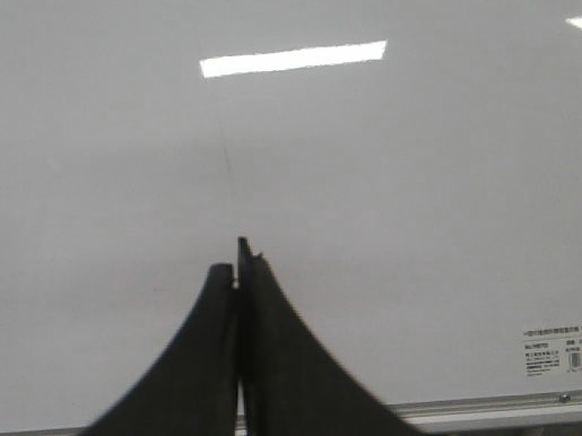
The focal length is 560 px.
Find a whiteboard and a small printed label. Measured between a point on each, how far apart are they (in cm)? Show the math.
Whiteboard: at (44, 233), depth ~ 32.0 cm
Small printed label: at (563, 351), depth ~ 31.0 cm
Offset in the image plane ~ 29.8 cm
Depth offset = 32.0 - 31.0 = 1.0 cm
Distance = sqrt(offset in the image plane**2 + depth offset**2) = sqrt(29.8**2 + 1.0**2) = 29.8 cm
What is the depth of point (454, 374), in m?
0.313
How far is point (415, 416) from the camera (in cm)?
31.6
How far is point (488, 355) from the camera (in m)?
0.312
